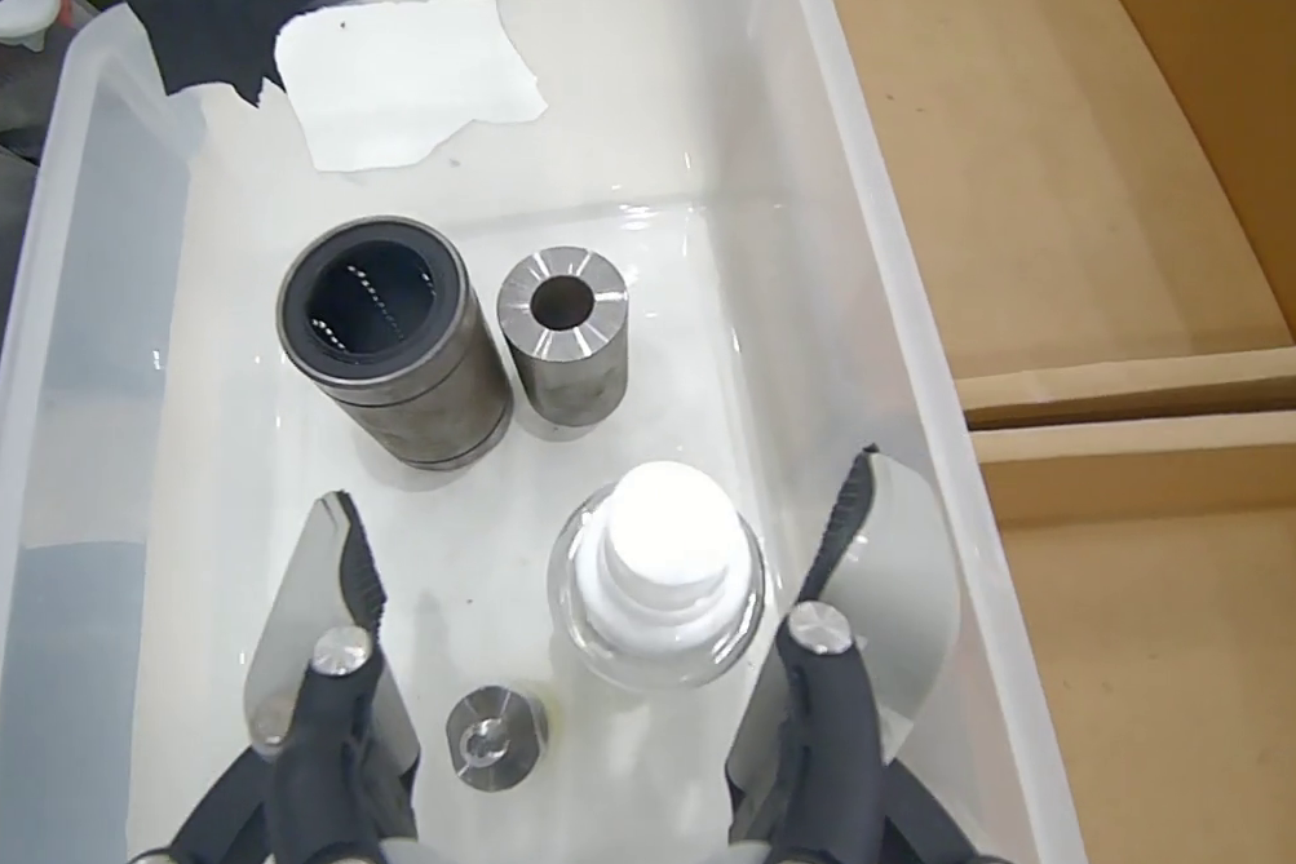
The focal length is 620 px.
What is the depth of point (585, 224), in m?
0.243
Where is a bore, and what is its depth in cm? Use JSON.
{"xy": [562, 301], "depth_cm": 18.4}
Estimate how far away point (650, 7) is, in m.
0.170
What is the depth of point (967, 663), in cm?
10.7
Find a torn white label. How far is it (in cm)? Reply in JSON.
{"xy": [405, 91], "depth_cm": 18.7}
